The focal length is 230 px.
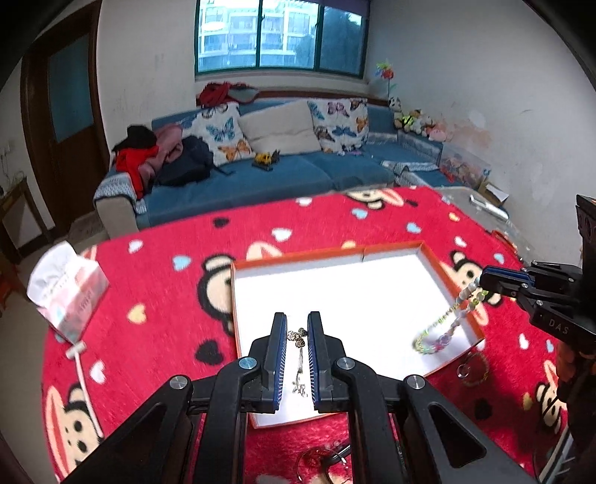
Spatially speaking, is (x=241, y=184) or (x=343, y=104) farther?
(x=343, y=104)

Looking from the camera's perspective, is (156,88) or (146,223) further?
(156,88)

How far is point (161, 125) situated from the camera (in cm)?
120.7

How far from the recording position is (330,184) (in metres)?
1.300

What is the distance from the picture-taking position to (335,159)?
60.04 inches

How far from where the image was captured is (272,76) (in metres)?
1.785

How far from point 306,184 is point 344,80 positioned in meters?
1.979

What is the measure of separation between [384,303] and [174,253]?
1.054 ft

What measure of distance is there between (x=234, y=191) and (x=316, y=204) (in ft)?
2.581

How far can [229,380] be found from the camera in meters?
0.065

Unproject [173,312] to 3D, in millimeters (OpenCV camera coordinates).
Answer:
(-160, 68, 255)

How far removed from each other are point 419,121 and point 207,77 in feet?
6.890

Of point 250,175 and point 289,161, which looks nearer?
point 250,175

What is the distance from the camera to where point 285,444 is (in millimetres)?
163

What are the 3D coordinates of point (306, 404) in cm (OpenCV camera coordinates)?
(0.7, 14.3, 19.3)

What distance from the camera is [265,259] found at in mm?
291

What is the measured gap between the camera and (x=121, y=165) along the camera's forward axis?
88.1cm
